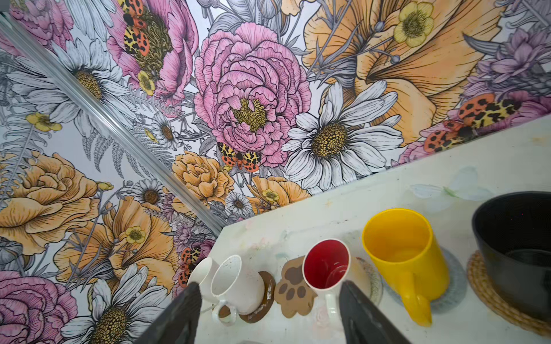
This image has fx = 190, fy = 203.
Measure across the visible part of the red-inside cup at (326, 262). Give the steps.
Actual span ≈ 8.4 cm
Edges: (306, 281), (345, 246)
Span in pixels = sqrt((345 - 306)^2 + (281 - 246)^2) = 52 px
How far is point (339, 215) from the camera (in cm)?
48.2
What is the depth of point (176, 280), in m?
0.732
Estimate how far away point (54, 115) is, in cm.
61.6
